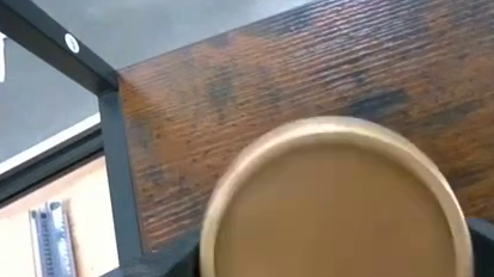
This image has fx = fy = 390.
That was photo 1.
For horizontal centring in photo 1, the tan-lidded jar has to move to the left.
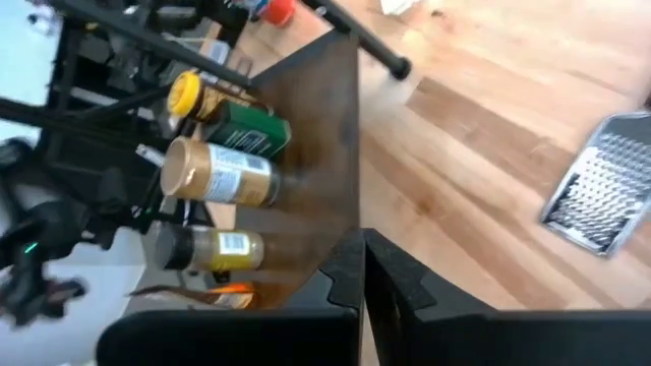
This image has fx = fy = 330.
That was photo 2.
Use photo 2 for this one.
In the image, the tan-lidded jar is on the left.
